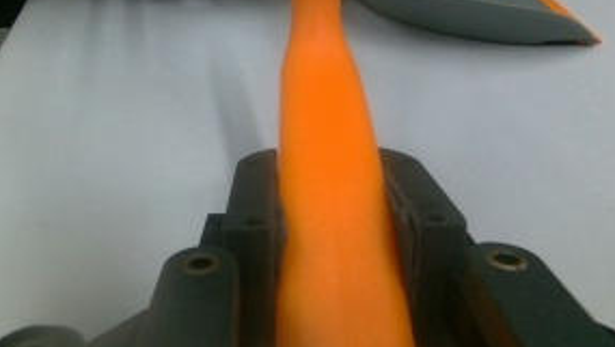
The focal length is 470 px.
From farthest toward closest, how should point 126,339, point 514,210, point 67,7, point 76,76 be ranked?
point 67,7, point 76,76, point 514,210, point 126,339

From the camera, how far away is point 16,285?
0.152 metres

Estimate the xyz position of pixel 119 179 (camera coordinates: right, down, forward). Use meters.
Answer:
(-0.077, 0.003, 0.188)

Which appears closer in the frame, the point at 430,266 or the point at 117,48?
the point at 430,266

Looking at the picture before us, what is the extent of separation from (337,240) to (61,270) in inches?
4.69

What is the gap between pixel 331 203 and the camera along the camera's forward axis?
86mm

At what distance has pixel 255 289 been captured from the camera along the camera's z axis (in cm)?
7.7

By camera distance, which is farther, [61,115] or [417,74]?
[417,74]

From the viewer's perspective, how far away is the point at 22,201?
0.177m

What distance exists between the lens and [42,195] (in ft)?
0.590

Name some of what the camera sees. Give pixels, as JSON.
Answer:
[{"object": "handle", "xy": [326, 98]}]

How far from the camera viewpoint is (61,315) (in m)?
0.146

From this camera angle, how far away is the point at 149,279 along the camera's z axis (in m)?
0.157

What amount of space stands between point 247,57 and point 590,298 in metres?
0.191

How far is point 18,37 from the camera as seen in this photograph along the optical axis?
26.0cm

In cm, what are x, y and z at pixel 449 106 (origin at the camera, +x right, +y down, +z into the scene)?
(6.9, -3.3, 23.0)

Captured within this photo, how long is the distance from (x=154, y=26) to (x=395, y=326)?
253 millimetres

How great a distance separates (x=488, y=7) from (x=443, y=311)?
0.222 meters
